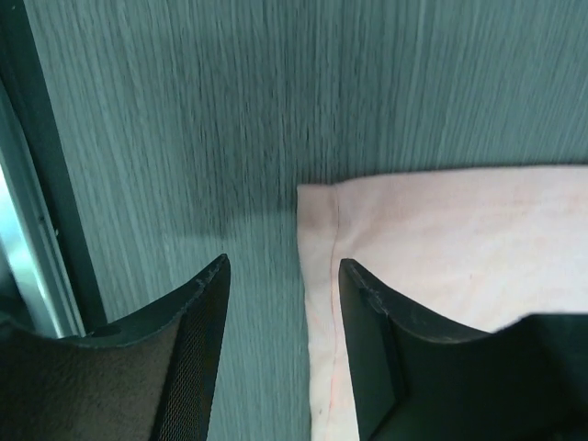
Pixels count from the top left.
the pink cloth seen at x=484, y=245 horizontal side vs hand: right
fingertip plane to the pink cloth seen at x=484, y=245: 3 centimeters
